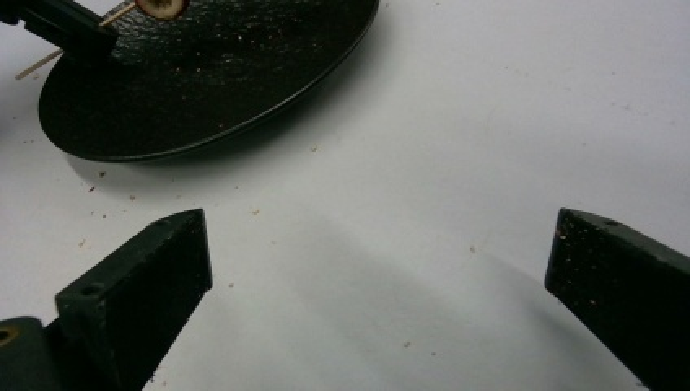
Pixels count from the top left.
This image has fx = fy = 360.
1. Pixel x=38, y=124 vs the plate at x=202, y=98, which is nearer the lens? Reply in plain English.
Between pixel x=38, y=124 and the plate at x=202, y=98, the one that comes first in depth is the plate at x=202, y=98.
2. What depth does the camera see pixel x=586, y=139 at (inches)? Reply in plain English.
Measured from the camera, pixel x=586, y=139 is 5.4 inches away.
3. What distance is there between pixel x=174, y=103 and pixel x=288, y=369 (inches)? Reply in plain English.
The actual distance between pixel x=174, y=103 and pixel x=288, y=369 is close to 6.0 inches.
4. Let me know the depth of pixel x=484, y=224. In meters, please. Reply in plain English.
Pixel x=484, y=224 has a depth from the camera of 0.125 meters.
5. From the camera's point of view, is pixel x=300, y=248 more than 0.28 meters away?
No.
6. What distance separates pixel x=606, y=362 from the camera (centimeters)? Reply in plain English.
Pixel x=606, y=362 has a depth from the camera of 9.5 centimeters.
